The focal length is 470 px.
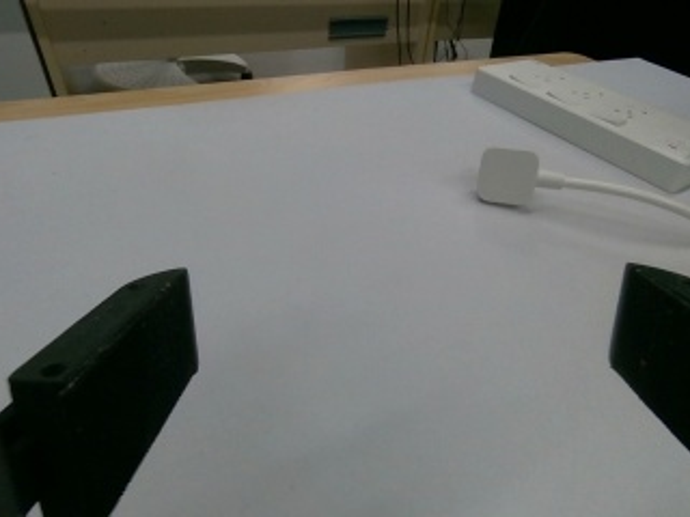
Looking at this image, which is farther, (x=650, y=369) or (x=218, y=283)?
(x=218, y=283)

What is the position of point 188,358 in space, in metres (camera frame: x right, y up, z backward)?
(-0.031, -0.020, -0.093)

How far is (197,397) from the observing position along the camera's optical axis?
0.616ft

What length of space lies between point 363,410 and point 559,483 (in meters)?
0.077

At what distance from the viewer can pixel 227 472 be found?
0.165 m

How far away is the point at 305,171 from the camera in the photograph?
33.0cm

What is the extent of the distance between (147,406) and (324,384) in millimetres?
124

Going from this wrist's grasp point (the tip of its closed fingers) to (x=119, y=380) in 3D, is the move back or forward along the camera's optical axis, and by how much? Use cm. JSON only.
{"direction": "back", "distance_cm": 4.2}

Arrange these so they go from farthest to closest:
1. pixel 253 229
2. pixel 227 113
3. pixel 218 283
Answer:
pixel 227 113 > pixel 253 229 > pixel 218 283

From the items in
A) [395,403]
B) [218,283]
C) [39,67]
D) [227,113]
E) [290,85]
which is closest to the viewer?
[395,403]

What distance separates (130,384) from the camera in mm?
74

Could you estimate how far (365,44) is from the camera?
5.211ft

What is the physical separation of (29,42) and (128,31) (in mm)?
246

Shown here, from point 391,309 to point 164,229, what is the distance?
138 millimetres

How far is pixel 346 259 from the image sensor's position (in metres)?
0.259

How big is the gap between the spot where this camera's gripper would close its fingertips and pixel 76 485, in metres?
0.073

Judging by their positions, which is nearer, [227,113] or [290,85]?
[227,113]

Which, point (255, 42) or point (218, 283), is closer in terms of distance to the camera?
point (218, 283)

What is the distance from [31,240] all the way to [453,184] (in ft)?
0.857

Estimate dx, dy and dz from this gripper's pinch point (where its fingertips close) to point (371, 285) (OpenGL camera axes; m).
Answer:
(0.002, -0.007, -0.131)

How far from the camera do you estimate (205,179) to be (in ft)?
1.025

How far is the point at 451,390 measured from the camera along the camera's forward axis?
0.198 m

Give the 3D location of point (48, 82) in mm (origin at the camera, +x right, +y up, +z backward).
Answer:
(-790, 468, -1253)

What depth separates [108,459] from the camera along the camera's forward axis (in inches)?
2.71

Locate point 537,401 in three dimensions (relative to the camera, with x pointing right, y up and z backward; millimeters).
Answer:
(82, -61, -196)

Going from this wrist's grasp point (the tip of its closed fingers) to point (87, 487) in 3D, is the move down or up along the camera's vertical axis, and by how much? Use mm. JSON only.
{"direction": "down", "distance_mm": 24}

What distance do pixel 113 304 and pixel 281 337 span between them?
0.453 feet
